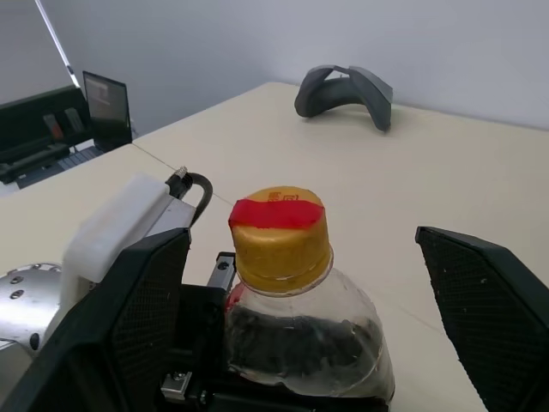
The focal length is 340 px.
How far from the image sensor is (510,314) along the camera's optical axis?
64 mm

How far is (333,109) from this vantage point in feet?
2.12

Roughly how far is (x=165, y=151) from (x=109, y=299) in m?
0.59

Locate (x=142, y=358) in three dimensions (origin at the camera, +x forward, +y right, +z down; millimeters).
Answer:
(68, -26, 31)

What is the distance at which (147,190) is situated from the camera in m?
0.11

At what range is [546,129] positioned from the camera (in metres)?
0.49

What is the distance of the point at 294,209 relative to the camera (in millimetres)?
87

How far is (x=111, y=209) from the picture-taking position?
0.10 meters

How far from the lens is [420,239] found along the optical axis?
0.326 ft

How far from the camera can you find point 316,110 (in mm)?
615

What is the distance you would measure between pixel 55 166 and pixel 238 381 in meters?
0.98

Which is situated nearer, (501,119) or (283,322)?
(283,322)

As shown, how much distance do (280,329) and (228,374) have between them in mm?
35

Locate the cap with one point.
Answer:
(280, 231)

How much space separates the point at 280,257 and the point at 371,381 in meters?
0.07

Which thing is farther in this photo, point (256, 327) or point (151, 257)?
point (256, 327)

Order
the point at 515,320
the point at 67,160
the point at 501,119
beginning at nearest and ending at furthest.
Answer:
the point at 515,320, the point at 501,119, the point at 67,160

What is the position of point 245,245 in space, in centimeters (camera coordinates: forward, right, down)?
(8.8, -0.6, 1.1)
